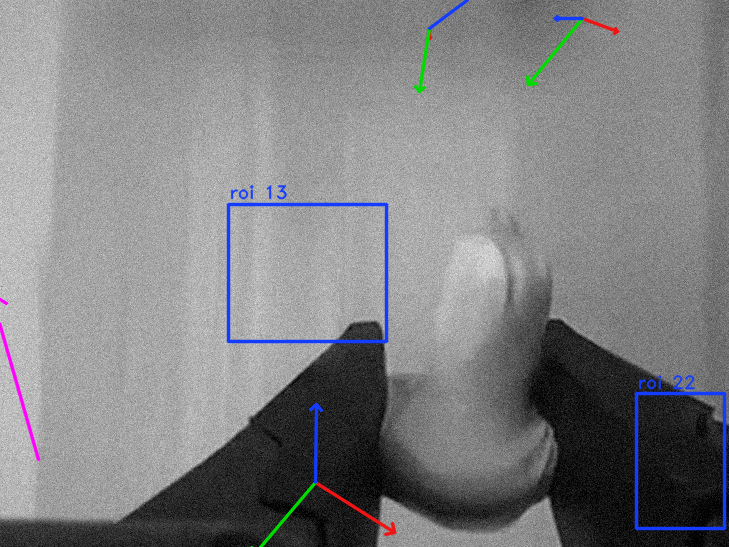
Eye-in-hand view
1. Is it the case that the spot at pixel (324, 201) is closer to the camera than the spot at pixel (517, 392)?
Nope
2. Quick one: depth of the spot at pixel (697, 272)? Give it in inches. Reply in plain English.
Roughly 7 inches.
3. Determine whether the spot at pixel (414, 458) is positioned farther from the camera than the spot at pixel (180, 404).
Nope
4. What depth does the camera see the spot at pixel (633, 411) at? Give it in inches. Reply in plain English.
Depth: 3 inches.
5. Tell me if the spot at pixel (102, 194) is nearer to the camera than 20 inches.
Yep
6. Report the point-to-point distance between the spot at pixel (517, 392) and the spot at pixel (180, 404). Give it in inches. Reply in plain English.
Roughly 6 inches.
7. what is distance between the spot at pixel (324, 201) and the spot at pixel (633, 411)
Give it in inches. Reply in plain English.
~6 inches
